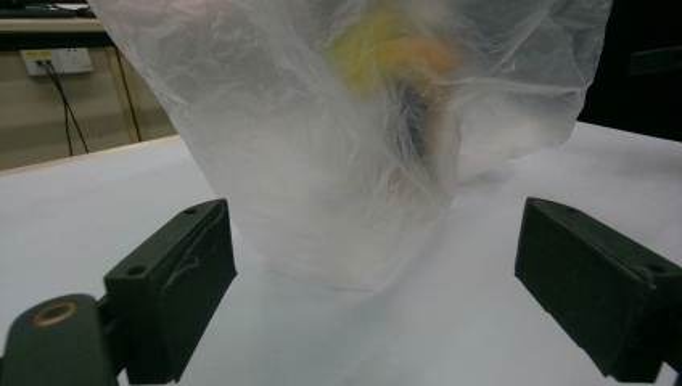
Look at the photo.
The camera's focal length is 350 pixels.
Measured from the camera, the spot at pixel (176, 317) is 7 cm away.
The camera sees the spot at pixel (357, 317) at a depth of 22 cm.
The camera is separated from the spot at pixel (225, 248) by 9 cm.
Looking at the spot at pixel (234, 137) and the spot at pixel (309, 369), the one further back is the spot at pixel (309, 369).
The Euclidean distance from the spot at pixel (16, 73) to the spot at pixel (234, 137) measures 147 cm.
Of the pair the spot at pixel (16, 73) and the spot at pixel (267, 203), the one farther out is the spot at pixel (16, 73).
